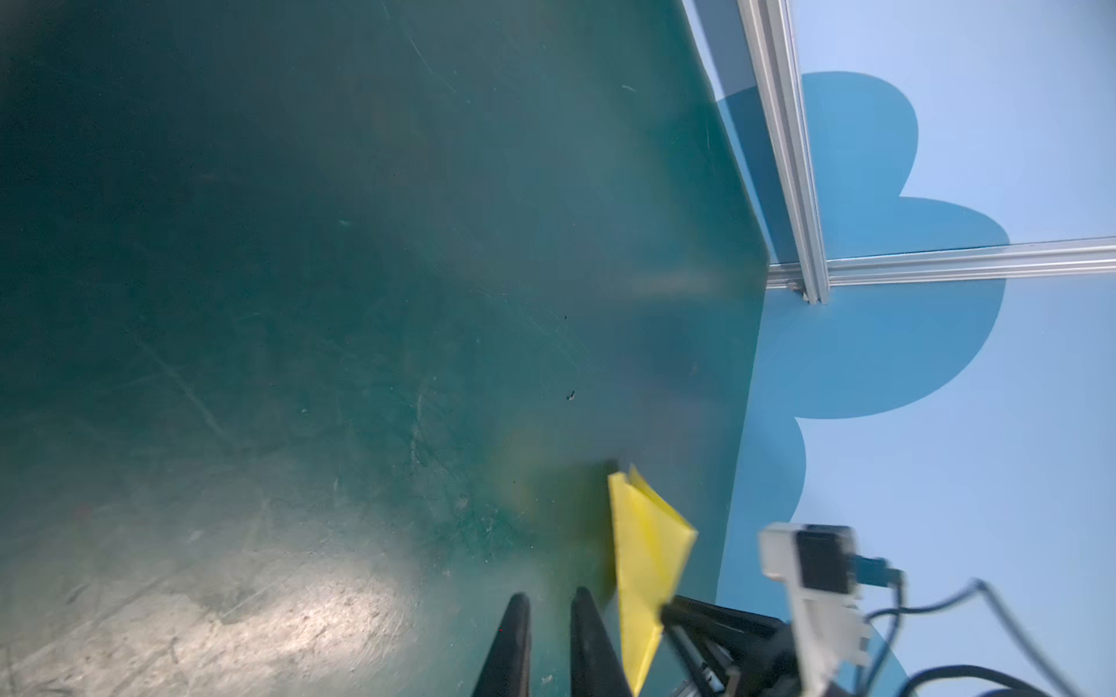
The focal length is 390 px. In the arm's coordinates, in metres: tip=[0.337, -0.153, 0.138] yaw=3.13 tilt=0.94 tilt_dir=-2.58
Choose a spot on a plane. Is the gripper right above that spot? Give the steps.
Plane: at (646, 554)
Spot straight below the gripper: (331, 483)
Error right in the image ≈ 0.245 m
Error up in the image ≈ -0.108 m
Image right, in the arm's axes = (cos(yaw), sin(yaw)) = (cos(3.13), sin(3.13)) = (-1.000, 0.012)
Image up, in the arm's axes = (-sin(yaw), cos(yaw)) = (-0.012, -1.000)
Move = error right × image right + error up × image up = 0.245 × (-1.000, 0.012) + (-0.108) × (-0.012, -1.000) = (-0.244, 0.111) m
Target = tip + move = (0.337, -0.153) + (-0.244, 0.111) = (0.093, -0.042) m
Distance to move = √((-0.244)² + 0.111²) = 0.268 m
Lined up (within 0.02 m)? 0.268 ≥ 0.02, so no
